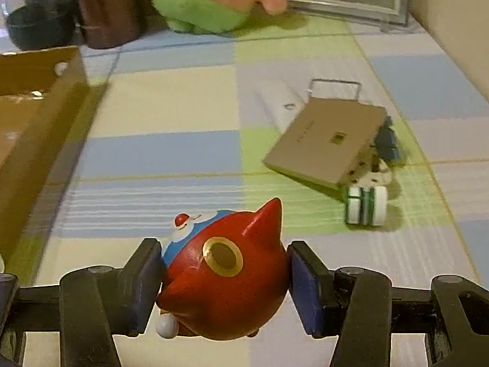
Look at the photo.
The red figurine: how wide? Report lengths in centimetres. around 3.5 centimetres
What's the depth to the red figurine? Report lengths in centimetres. around 11.8 centimetres
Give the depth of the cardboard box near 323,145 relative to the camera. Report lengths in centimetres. around 38.1 centimetres
